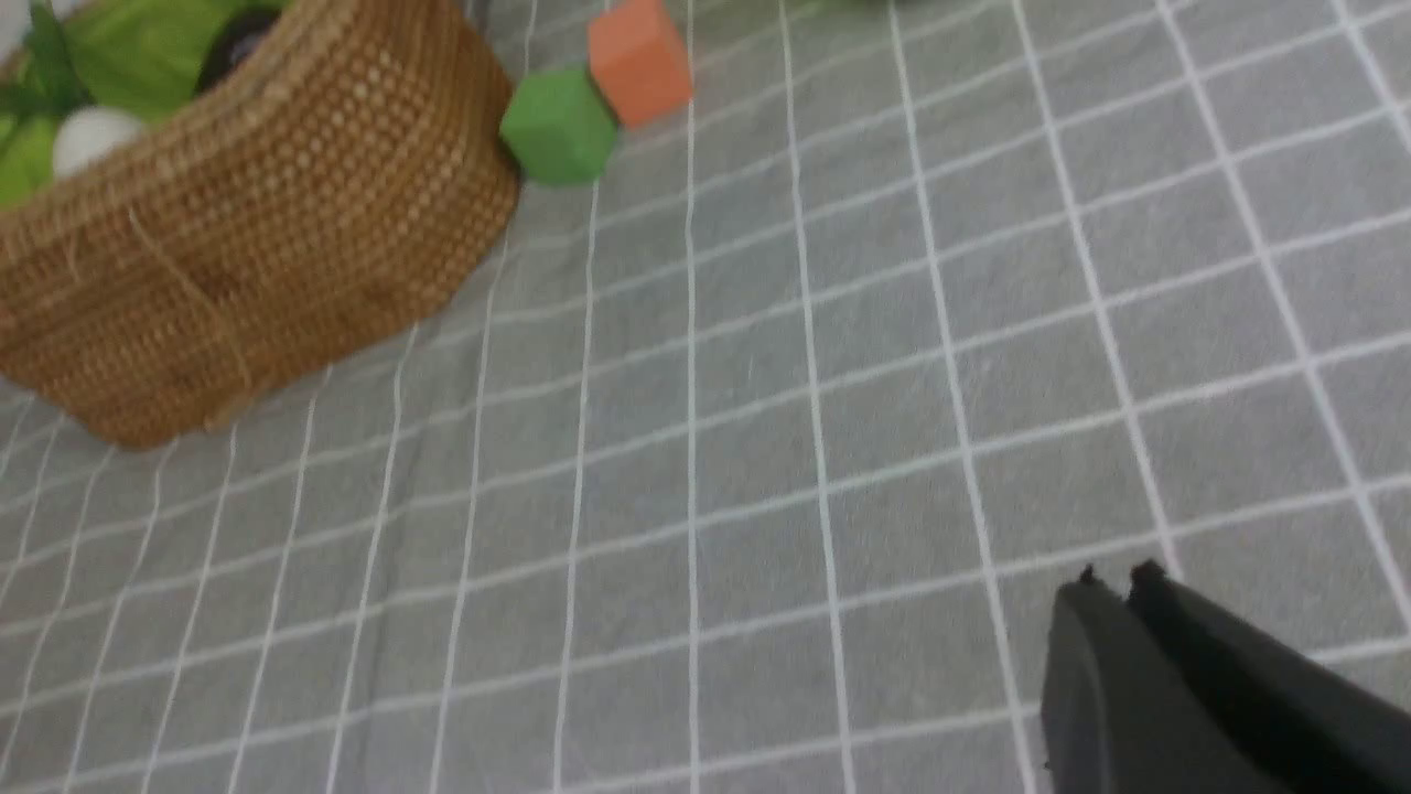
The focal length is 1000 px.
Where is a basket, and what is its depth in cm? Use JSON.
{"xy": [254, 221], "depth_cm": 41.3}
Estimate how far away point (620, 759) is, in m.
0.317
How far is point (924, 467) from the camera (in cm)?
32.0
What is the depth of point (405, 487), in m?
0.424
